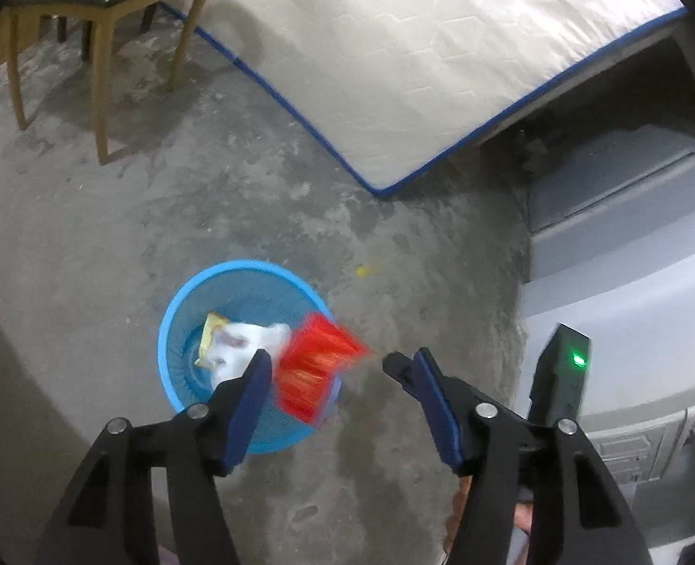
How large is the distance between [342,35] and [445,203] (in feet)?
2.673

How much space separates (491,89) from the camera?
0.539m

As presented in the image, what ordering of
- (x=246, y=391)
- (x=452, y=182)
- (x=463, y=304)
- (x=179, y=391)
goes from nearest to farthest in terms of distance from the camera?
1. (x=246, y=391)
2. (x=179, y=391)
3. (x=463, y=304)
4. (x=452, y=182)

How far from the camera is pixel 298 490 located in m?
0.499

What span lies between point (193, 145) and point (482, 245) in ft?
4.081

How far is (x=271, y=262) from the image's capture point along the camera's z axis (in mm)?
639

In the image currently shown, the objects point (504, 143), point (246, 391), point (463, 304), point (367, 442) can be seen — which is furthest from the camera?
point (504, 143)

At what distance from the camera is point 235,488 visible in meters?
0.433

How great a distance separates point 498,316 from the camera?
1186 mm

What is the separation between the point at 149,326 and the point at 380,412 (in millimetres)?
562

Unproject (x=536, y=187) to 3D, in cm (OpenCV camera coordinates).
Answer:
(189.3, -95.3, 238.3)

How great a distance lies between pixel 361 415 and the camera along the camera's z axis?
2.121 ft

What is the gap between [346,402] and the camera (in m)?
0.636

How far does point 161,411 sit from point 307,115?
881 millimetres

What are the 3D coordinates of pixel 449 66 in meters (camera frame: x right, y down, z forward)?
(0.254, -0.533, 0.544)

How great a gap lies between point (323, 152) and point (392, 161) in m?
0.218

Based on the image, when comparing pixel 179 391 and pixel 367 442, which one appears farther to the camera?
pixel 367 442

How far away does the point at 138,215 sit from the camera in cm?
48.3

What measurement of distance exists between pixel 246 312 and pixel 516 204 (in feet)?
7.154

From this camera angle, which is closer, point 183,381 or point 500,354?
point 183,381

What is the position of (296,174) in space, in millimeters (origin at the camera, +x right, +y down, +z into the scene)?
(-140, -296, 759)

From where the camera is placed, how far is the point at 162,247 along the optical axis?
1.651ft

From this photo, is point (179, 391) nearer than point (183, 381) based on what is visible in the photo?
Yes
